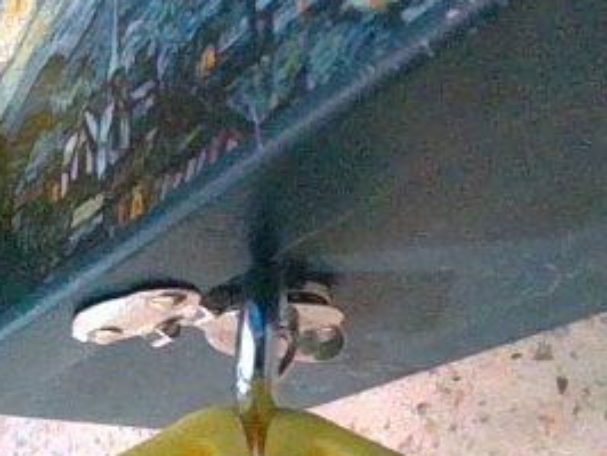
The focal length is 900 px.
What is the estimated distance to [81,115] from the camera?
0.371 ft

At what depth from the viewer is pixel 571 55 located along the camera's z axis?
2.60 inches

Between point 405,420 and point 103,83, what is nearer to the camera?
point 103,83

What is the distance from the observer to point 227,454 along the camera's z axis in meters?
0.083

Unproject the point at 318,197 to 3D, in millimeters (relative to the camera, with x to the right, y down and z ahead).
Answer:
(1, -3, 86)

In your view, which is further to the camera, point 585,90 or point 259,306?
point 259,306

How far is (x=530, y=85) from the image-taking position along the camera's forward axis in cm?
7.0

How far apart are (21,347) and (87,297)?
2.3 cm

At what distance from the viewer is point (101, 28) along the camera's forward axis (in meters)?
0.114

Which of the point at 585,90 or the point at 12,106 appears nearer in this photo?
the point at 585,90

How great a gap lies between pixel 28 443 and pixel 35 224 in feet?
0.640

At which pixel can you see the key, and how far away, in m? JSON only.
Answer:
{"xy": [249, 406], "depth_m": 0.091}

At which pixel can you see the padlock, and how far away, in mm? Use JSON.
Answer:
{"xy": [201, 318], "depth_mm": 111}

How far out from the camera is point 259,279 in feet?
0.335

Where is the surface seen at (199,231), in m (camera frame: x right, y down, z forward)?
(-0.011, 0.000, 0.092)

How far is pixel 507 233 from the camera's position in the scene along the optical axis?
3.94 inches

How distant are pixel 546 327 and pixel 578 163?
5.9 cm

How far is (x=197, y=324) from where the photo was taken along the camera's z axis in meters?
0.114

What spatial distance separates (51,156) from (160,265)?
3.0 cm
